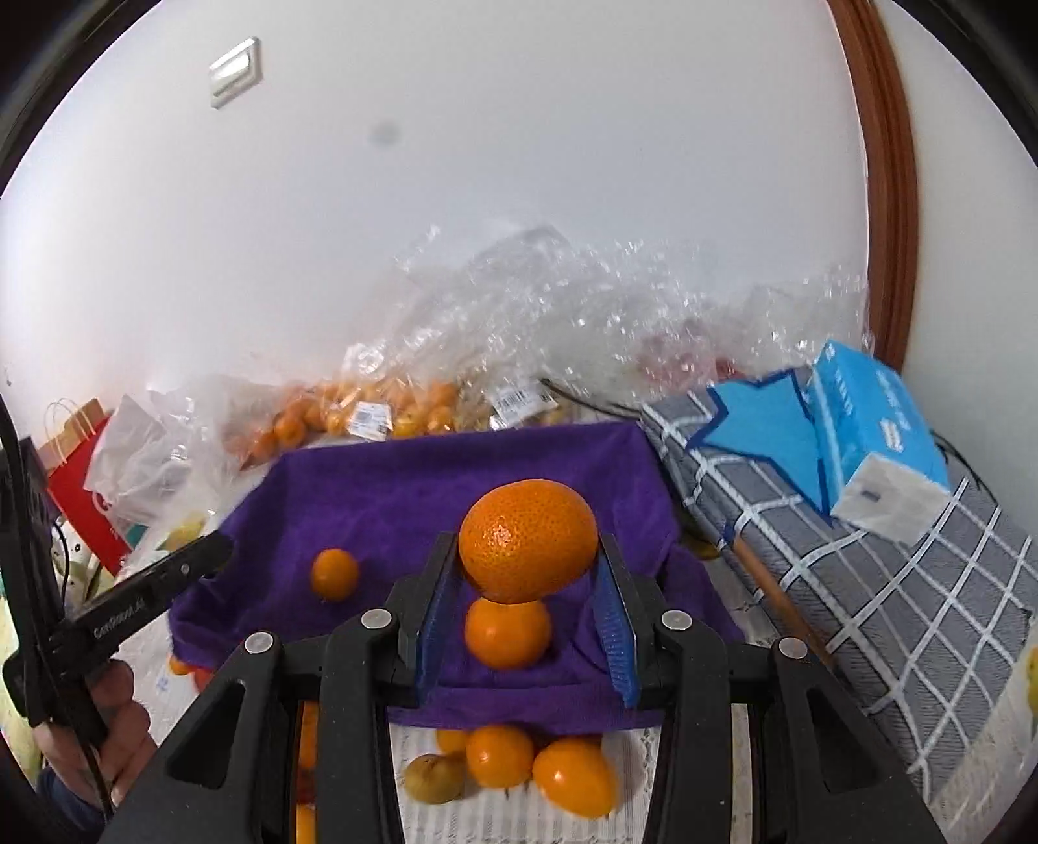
The breadth of the large orange at (527,537) is about 3.9 cm.
From the viewpoint of this photo, the large orange at (527,537) is 10.2 cm away.
Measured in 3D, the distance from the blue tissue pack at (852,429) to the large orange at (527,537) is 22.2 cm.
